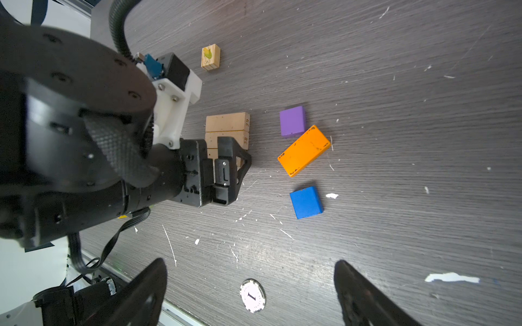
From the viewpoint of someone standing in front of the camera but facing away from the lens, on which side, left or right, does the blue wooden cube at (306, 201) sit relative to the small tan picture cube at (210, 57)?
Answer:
right
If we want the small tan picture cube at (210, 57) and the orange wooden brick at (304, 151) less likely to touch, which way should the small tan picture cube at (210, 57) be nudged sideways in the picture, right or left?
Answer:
left
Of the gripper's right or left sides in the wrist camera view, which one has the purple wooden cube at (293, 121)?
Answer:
right
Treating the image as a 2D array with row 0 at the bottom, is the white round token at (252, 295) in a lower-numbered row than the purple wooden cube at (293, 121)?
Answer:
yes
